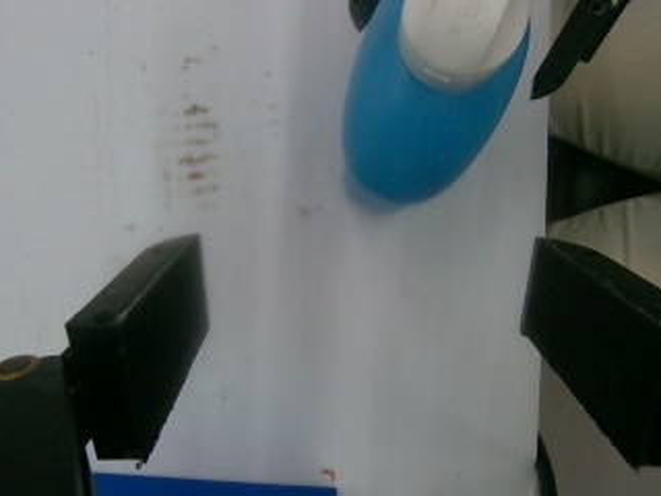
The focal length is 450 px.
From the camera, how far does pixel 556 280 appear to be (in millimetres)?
91

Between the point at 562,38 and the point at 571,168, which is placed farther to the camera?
the point at 571,168

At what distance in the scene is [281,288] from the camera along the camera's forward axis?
12.22 inches

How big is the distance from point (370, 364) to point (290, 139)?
16.5 cm

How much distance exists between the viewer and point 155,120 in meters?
0.306

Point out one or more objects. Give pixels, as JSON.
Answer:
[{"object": "mat", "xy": [211, 486]}, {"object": "bottle", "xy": [434, 102]}]

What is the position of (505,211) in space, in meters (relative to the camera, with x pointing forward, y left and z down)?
(0.303, -0.117, -0.024)

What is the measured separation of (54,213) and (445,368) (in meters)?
0.296

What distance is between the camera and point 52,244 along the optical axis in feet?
1.030

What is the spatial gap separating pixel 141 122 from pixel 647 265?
0.455 meters

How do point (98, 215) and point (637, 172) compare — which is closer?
point (98, 215)

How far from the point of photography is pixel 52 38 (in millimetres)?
304

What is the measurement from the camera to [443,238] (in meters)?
0.305

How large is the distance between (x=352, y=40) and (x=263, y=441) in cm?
28.4

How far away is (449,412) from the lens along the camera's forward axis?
311 millimetres

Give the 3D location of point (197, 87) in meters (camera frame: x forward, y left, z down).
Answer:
(0.303, 0.091, -0.110)

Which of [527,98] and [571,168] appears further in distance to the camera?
[571,168]

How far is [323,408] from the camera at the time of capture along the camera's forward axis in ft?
1.032
